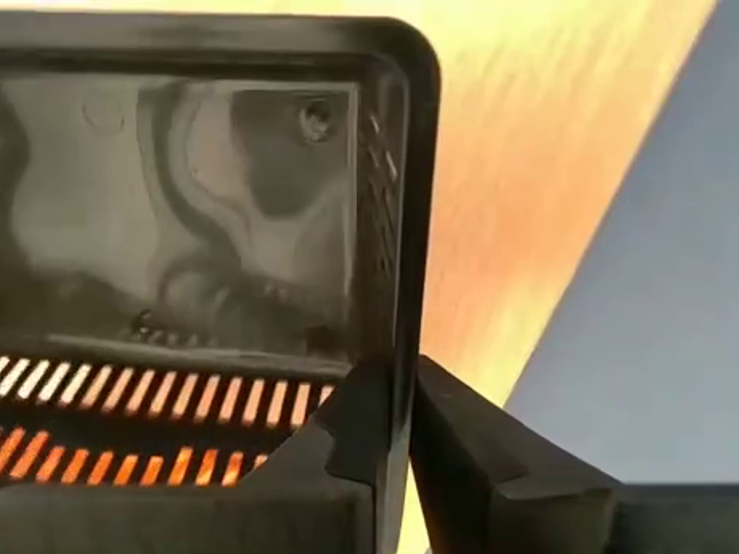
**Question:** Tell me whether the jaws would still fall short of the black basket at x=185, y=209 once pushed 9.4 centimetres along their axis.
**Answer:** No

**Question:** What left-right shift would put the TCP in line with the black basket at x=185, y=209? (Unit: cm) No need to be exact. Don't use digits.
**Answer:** Left by six centimetres

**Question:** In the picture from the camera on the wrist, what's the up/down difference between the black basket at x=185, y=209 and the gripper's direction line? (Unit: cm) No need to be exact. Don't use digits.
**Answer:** Up by three centimetres

